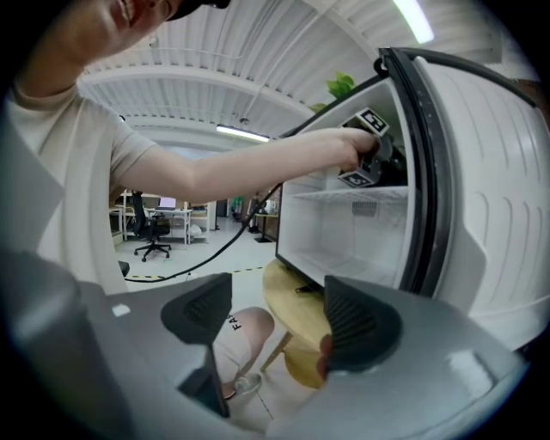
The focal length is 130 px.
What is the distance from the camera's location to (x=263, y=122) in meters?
2.549

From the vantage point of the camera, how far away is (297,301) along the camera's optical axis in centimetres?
26.6

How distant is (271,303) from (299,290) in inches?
3.06

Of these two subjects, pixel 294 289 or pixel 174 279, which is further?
pixel 174 279

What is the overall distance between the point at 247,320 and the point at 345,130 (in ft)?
1.856

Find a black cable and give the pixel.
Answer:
(229, 245)

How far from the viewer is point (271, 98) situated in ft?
5.571

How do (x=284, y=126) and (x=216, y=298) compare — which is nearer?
(x=216, y=298)

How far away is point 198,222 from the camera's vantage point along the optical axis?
268.8 centimetres

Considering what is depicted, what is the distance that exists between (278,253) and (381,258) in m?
0.345

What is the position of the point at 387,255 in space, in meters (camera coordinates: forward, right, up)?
(0.291, 0.314, -0.118)

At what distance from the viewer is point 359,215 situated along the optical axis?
1.269 ft

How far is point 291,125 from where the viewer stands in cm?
259.5

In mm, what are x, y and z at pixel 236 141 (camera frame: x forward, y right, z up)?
(3219, -1093, 2019)

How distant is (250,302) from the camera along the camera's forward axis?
3.825 ft

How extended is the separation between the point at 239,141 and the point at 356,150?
3.785 metres

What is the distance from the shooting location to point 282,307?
24.9cm

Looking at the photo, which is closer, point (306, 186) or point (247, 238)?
point (306, 186)
